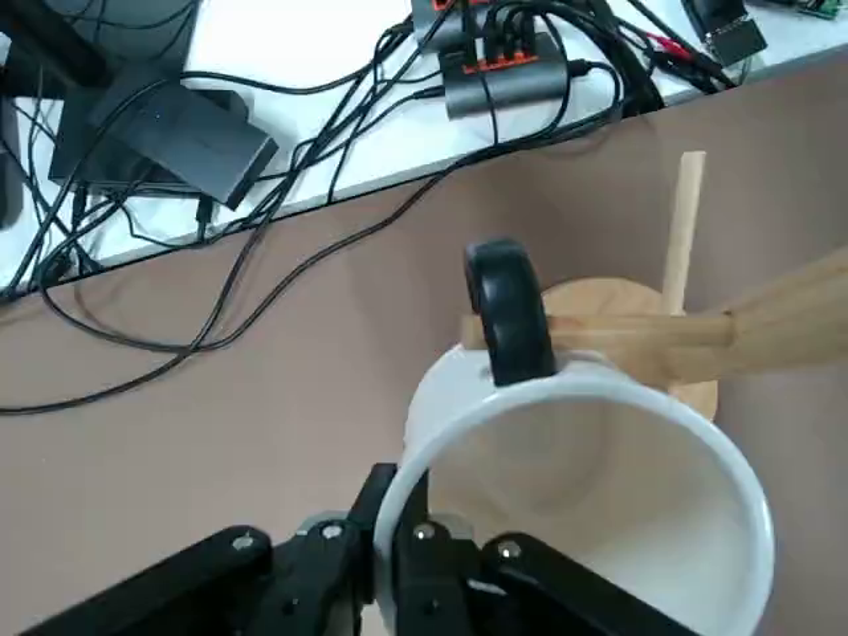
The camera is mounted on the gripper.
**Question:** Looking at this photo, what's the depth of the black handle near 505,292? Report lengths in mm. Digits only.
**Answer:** 122

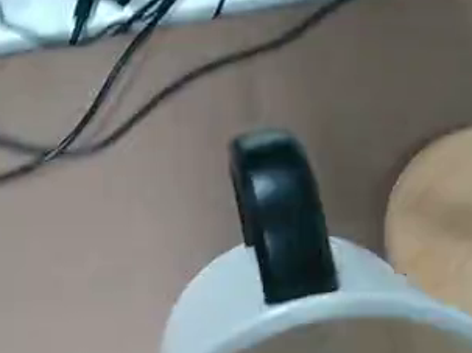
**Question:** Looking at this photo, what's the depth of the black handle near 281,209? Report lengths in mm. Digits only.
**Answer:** 122

